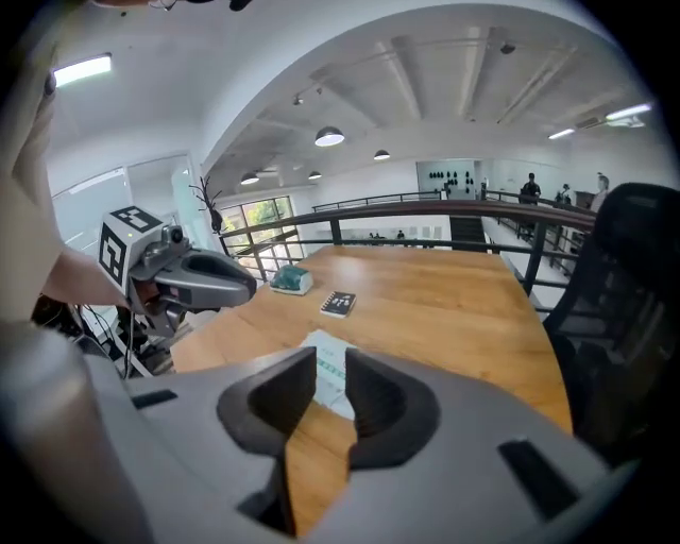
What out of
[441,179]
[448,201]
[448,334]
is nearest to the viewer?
[448,334]

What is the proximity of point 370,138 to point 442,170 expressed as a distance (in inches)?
126.69

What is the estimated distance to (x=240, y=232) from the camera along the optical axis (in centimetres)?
201.5

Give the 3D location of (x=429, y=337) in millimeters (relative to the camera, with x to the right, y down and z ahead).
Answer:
(218, 149, 318)

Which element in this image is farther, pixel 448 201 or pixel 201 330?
pixel 448 201

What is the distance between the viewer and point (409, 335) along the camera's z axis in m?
0.34

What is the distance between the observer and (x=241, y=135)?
3075 mm

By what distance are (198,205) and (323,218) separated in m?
2.18

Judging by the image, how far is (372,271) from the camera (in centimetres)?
65.9

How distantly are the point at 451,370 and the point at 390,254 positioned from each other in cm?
61.7

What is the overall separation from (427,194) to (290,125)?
530.0 centimetres

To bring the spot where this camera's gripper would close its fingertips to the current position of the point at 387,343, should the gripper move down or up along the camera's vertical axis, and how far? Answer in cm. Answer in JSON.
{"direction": "down", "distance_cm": 10.9}

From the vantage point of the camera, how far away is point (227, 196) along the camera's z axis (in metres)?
4.36

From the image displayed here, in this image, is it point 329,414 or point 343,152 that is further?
point 343,152

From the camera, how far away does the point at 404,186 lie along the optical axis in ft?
17.85

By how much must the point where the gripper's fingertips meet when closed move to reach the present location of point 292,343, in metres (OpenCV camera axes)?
(-0.099, 0.131, 0.276)

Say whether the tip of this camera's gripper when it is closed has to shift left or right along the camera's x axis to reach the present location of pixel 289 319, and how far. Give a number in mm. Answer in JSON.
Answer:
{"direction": "left", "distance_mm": 131}

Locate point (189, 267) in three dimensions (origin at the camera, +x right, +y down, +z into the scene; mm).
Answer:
(-177, -6, 157)

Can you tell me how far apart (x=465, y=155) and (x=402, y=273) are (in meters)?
6.75

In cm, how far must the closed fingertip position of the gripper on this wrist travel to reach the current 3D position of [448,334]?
35.1

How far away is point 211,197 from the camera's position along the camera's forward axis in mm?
3980

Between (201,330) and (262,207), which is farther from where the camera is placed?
(262,207)

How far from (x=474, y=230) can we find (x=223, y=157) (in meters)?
8.45

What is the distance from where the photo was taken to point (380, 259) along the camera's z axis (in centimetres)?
75.0

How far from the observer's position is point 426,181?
5.53 m

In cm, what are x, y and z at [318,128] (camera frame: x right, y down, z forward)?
(-46.9, -426.3, 378.9)

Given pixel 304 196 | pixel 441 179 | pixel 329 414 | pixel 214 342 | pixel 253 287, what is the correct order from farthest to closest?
pixel 304 196
pixel 441 179
pixel 214 342
pixel 329 414
pixel 253 287
